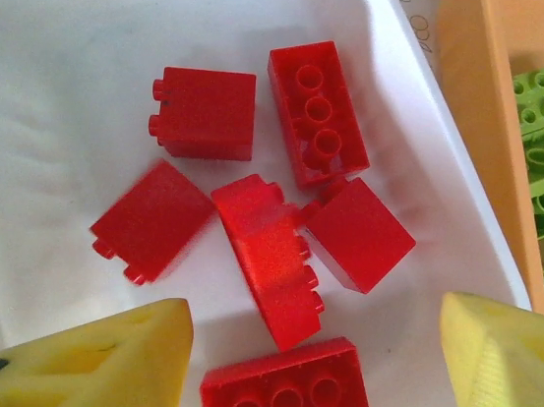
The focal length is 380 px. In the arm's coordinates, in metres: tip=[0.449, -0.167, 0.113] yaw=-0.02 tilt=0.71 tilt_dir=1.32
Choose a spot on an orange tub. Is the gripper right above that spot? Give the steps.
Orange tub: pixel (531, 4)
Spot straight below the gripper: (286, 298)
Gap right in the image: about 0.154 m
Gap up in the image: about 0.167 m
Image right, in the arm's axes = (cos(yaw), sin(yaw)) = (cos(-0.02), sin(-0.02)) = (1.000, -0.020)
Image up, in the arm's axes = (-sin(yaw), cos(yaw)) = (0.020, 1.000)
Move = gap right * image right + gap up * image up = 0.154 * (1.000, -0.020) + 0.167 * (0.020, 1.000) = (0.157, 0.164) m
New position = tip + move = (0.449, -0.167) + (0.157, 0.164) = (0.606, -0.003) m
Distance to move = sqrt(0.157^2 + 0.164^2) = 0.227 m
Lined up (within 0.02 m)? 0.227 >= 0.02, so no
